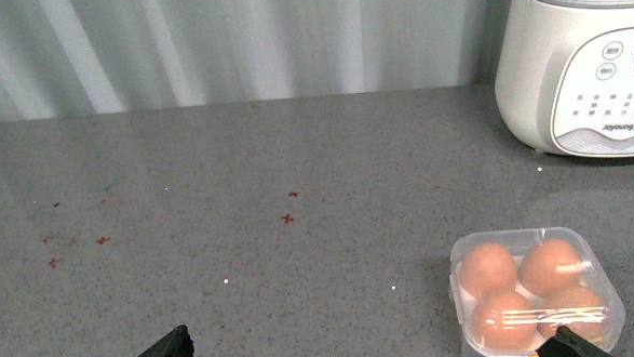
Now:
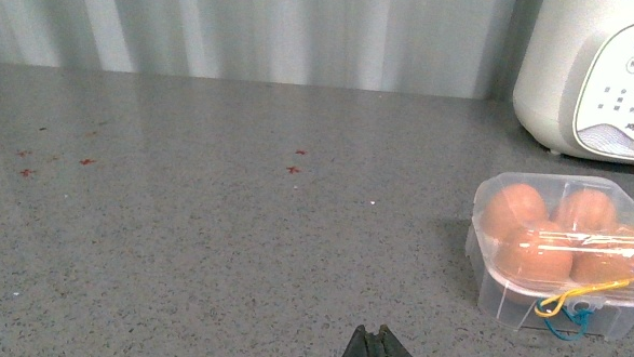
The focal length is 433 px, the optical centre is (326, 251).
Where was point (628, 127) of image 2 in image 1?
[605, 128]
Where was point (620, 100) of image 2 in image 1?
[594, 105]
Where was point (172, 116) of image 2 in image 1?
[169, 165]
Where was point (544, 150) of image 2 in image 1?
[529, 149]
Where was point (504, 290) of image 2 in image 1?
[479, 353]
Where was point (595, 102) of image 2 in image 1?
[570, 109]
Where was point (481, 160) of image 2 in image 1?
[465, 174]
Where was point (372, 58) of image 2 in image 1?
[352, 62]
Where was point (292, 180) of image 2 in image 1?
[288, 232]
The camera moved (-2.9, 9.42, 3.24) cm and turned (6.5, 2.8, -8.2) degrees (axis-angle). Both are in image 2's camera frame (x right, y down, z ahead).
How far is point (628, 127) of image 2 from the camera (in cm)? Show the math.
In image 1: (605, 128)
Lens distortion: small
With the camera's turn undone = (605, 128) rotated by (-6.5, -2.8, 8.2) degrees = (581, 219)
Parallax in y = 219 - 127 = 92 px
Pixels from centre = 219 - 251 = -32 px
Depth = (focal length * move down - pixels from centre * move ahead) / parallax = (433 * 9.42 - (-32) * 3.24) / 92 = (4078.86 - (-103.68)) / 92 = 4182.54 / 92 = 45.5 cm
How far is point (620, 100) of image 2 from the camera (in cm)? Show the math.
In image 1: (594, 105)
Lens distortion: small
With the camera's turn undone = (594, 105) rotated by (-6.5, -2.8, 8.2) degrees = (573, 197)
Parallax in y = 197 - 100 = 97 px
Pixels from centre = 197 - 251 = -54 px
Depth = (focal length * move down - pixels from centre * move ahead) / parallax = (433 * 9.42 - (-54) * 3.24) / 97 = (4078.86 - (-174.96)) / 97 = 4253.82 / 97 = 43.9 cm
